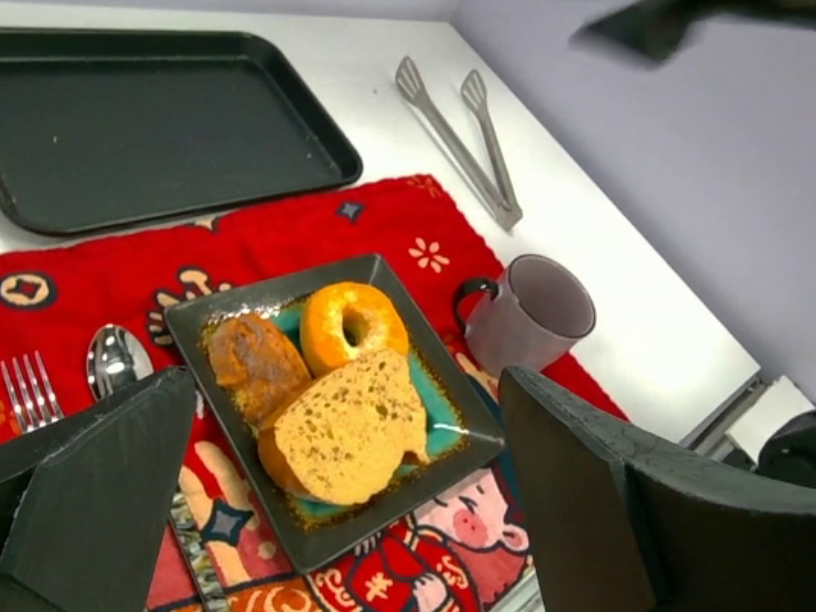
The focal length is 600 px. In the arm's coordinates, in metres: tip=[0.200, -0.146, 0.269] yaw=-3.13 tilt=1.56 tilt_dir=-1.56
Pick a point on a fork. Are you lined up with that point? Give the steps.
Fork: pixel (28, 390)
Where the gripper would land if lowered straight down: (182, 601)
Offset right in the picture ≈ -0.115 m
Offset up in the picture ≈ 0.107 m
Picture right, in the arm's axes = (cos(yaw), sin(yaw)) = (cos(-3.13), sin(-3.13)) = (-1.000, -0.012)
Picture up, in the arm's axes = (-sin(yaw), cos(yaw)) = (0.012, -1.000)
Move = offset right × picture right + offset up × picture up = -0.115 × (-1.000, -0.012) + 0.107 × (0.012, -1.000) = (0.116, -0.106) m
New position = tip + move = (0.200, -0.146) + (0.116, -0.106) = (0.316, -0.252) m
Distance to move = √(0.116² + (-0.106)²) = 0.157 m
Lined up (within 0.02 m)? 0.157 ≥ 0.02, so no
